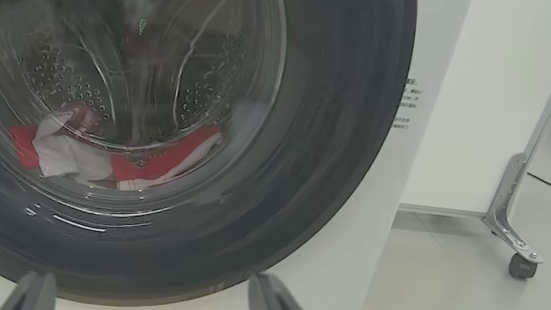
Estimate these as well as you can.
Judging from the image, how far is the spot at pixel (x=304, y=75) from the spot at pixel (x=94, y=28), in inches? 8
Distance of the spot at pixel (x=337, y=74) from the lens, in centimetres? 42
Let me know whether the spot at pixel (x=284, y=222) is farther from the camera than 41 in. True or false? false
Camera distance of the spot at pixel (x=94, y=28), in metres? 0.47
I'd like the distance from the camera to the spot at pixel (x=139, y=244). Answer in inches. 17
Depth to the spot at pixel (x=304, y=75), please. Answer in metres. 0.43
